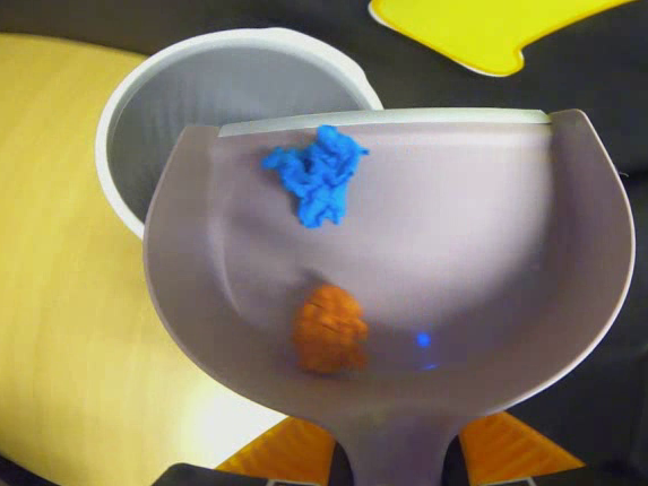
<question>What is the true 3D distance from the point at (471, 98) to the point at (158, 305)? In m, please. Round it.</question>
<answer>0.38 metres</answer>
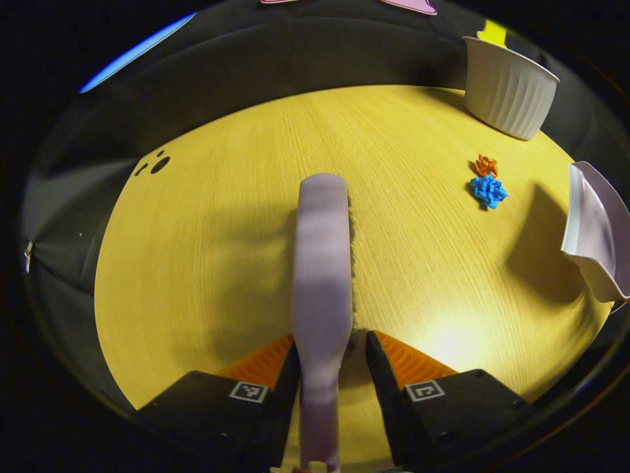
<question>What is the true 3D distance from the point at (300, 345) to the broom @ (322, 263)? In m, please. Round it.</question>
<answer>0.06 metres</answer>
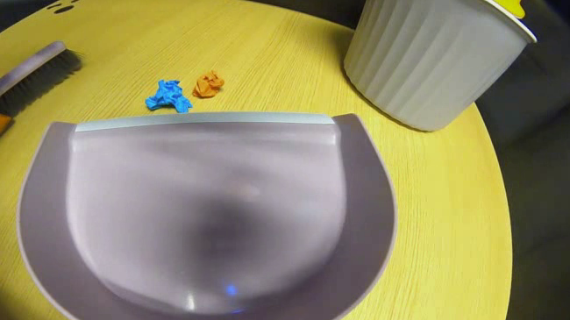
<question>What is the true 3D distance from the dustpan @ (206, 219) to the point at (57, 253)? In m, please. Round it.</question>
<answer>0.09 metres</answer>
